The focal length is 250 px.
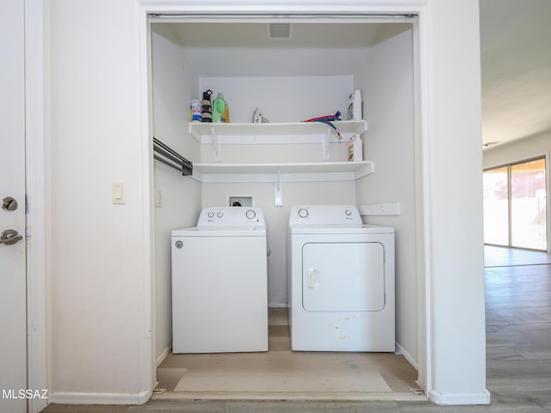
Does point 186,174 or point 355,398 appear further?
point 186,174

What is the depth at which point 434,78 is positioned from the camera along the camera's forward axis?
1.17 m

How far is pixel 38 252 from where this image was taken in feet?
3.71

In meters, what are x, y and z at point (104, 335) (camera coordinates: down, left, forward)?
(0.62, 0.83, 1.18)

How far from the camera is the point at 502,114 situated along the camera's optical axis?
3916mm

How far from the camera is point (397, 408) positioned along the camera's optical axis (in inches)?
45.7

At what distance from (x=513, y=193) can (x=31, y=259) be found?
8.14 m

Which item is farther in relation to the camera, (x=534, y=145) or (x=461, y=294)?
(x=534, y=145)

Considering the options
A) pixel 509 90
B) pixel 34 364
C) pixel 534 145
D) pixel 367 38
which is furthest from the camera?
pixel 534 145

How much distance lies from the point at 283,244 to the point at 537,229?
625cm

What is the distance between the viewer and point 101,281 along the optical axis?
118 centimetres

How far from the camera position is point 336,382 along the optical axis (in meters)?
1.34

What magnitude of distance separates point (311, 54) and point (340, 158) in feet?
3.00

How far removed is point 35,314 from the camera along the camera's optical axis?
112 centimetres

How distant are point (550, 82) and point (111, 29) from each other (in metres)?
4.51

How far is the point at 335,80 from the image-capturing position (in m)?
2.38

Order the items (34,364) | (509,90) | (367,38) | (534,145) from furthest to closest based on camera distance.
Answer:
(534,145) → (509,90) → (367,38) → (34,364)

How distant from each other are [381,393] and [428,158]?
47.2 inches

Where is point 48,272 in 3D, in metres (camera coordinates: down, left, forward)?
(0.31, 1.07, 1.16)

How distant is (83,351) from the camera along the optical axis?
1.18m

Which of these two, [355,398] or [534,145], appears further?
[534,145]

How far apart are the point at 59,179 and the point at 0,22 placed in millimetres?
691

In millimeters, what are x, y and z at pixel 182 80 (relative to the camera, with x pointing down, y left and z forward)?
(-1005, 742, 1956)
